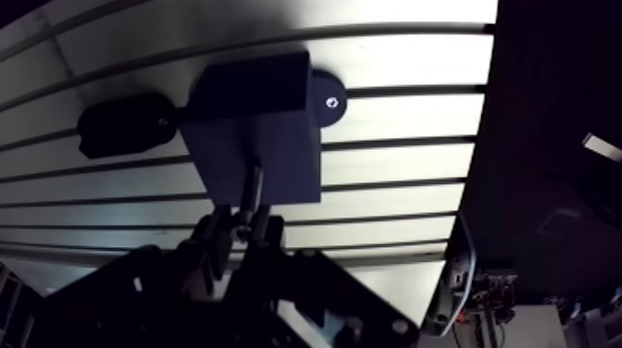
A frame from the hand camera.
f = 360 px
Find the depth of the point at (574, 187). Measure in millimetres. 1649 millimetres
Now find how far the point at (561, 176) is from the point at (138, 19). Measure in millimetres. 2060 millimetres
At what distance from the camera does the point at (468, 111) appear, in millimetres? 256 millimetres
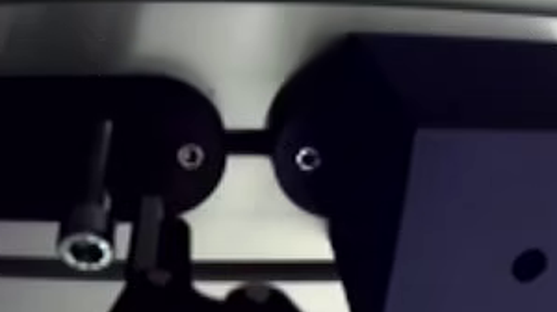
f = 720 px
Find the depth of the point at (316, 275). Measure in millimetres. 257 millimetres
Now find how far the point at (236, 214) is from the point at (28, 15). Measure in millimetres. 94 millimetres
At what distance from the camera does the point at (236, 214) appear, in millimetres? 239 millimetres
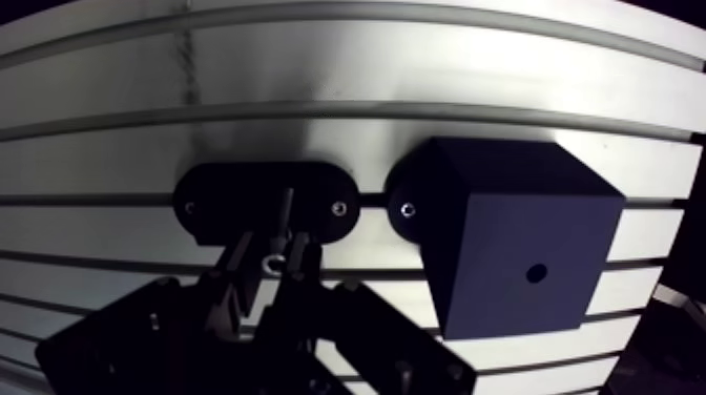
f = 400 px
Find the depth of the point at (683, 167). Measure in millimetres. 207 millimetres
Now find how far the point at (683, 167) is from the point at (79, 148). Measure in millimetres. 397 millimetres
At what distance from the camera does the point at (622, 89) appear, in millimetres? 187 millimetres
